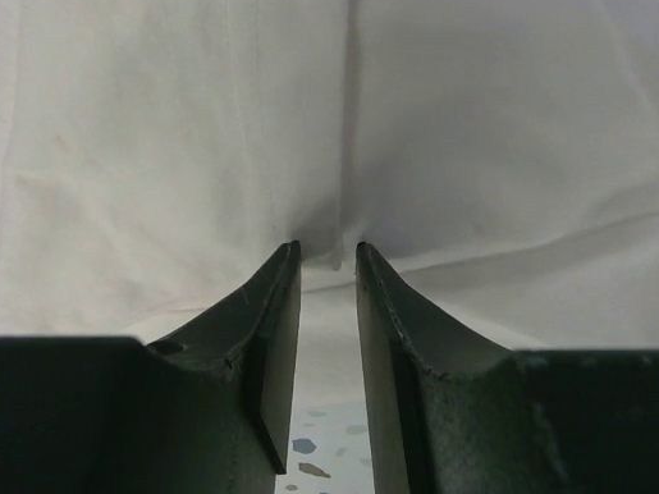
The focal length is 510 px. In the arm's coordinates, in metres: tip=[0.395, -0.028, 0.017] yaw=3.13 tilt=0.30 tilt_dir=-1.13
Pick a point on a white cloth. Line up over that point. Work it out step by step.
White cloth: pixel (467, 74)
Where the gripper would land: (328, 248)
Gap right in the picture ≈ 0.032 m
Gap up in the picture ≈ 0.057 m
Picture right, in the arm's axes = (cos(yaw), sin(yaw)) = (cos(3.13), sin(3.13)) = (-1.000, 0.012)
Picture up, in the arm's axes = (-sin(yaw), cos(yaw)) = (-0.012, -1.000)
Move = gap right × picture right + gap up × picture up = 0.032 × (-1.000, 0.012) + 0.057 × (-0.012, -1.000) = (-0.033, -0.057) m
Goal = tip + move = (0.395, -0.028) + (-0.033, -0.057) = (0.362, -0.085) m
Distance to move = √((-0.033)² + (-0.057)²) = 0.066 m
Lined up to begin with (within 0.02 m)? 0.066 ≥ 0.02, so no
